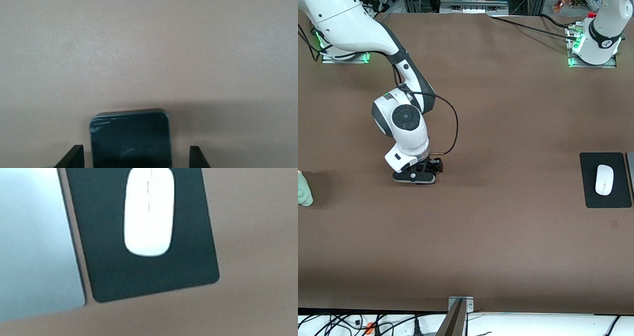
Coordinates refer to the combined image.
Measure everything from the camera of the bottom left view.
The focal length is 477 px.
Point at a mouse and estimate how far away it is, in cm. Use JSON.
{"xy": [150, 207], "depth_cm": 58.4}
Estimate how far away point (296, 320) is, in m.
0.605
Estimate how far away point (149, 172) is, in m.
0.577
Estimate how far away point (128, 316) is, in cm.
61.1
